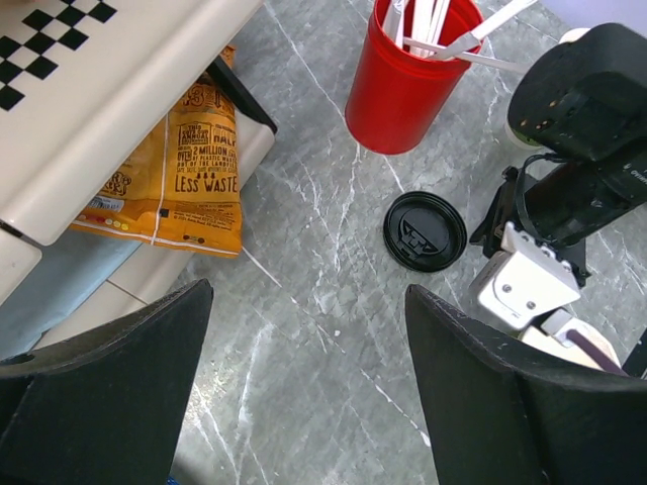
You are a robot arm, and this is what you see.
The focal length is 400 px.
<question>Check whether the black lid at (x=426, y=232) measures more than 5 cm from side to side. (yes/no)</question>
<answer>yes</answer>
<question>Order the orange snack bag at (x=172, y=197) and the black lid at (x=426, y=232) by distance to the camera: which is closest?</question>
<answer>the orange snack bag</answer>
